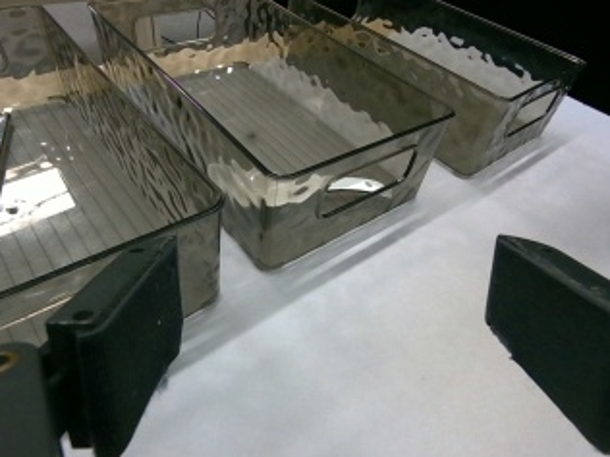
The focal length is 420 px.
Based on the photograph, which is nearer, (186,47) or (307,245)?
(307,245)

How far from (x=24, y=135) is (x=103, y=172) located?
7.9 centimetres

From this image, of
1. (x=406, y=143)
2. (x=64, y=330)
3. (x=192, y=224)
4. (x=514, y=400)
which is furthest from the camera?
(x=406, y=143)

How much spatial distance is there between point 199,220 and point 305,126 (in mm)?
225

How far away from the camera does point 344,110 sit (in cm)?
36.4

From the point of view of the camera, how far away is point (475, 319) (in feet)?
0.84

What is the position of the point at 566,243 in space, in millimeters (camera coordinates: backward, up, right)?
(-321, -12, 201)

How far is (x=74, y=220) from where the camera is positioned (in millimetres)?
263

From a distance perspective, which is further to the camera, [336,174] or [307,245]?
[307,245]

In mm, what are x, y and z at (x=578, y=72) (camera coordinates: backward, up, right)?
(-391, 147, 256)

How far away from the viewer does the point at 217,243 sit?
8.07 inches

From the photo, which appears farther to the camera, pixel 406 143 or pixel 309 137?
pixel 309 137

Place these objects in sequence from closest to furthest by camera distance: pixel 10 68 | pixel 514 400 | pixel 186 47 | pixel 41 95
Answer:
pixel 514 400 → pixel 10 68 → pixel 41 95 → pixel 186 47

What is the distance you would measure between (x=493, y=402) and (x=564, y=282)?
177 millimetres

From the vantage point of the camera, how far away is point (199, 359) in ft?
0.70

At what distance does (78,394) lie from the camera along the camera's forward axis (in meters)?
0.07

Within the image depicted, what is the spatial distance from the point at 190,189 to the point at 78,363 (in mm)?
160

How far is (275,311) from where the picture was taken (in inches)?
9.46

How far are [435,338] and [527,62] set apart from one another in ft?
1.09

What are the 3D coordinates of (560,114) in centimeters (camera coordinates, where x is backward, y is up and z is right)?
(-48.6, 13.3, 29.8)

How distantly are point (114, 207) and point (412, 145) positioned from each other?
0.20 m

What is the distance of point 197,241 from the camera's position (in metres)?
0.19

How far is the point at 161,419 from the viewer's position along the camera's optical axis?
19.0 centimetres
